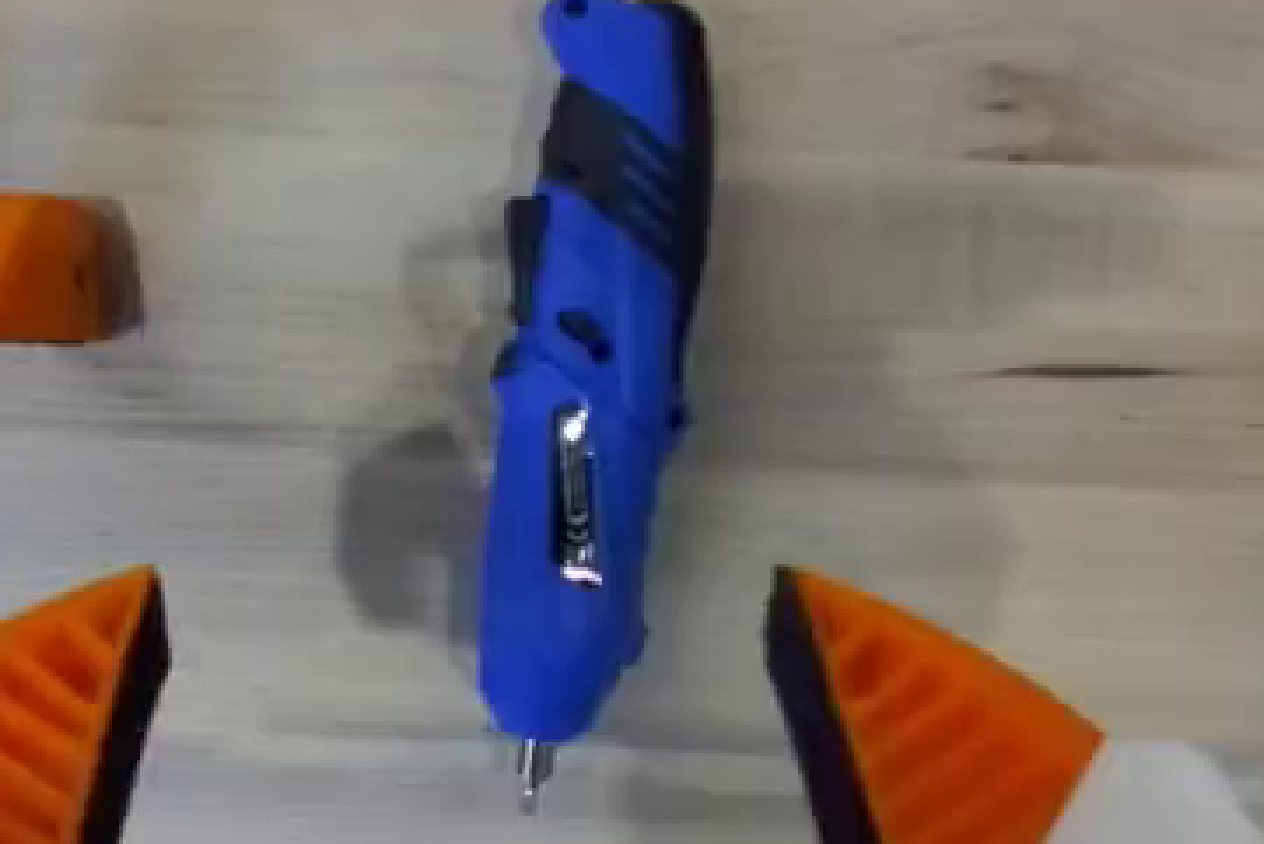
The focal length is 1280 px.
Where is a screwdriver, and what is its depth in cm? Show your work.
Pixel: (607, 229)
Edge pixels: (496, 391), (688, 411)
Apparent size = sqrt((688 - 496)**2 + (411 - 391)**2) = 193 px
Physical size ~ 5.3 cm
Depth = focal length * physical size / apparent size = 1280 * 5.3 / 193 = 35.2 cm
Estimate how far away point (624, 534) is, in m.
0.35
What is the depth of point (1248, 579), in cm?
38.3
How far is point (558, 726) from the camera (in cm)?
35.9
